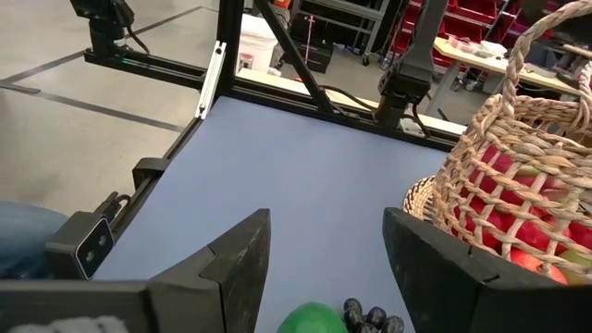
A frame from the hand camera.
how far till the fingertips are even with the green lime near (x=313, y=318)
8.3 cm
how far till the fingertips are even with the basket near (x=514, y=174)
14.4 cm
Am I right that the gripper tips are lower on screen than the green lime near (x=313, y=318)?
no
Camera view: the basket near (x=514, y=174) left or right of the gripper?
right
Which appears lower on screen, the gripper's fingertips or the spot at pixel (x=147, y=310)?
the spot at pixel (x=147, y=310)
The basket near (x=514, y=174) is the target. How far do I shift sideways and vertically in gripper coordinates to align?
right 17.9 cm, down 4.0 cm
